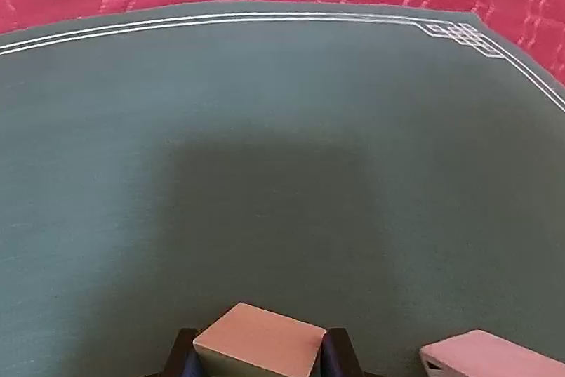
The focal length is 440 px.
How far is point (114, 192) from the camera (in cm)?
17.5
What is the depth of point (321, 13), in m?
0.330
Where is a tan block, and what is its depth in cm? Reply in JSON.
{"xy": [257, 349], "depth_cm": 10.9}
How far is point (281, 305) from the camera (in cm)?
14.8
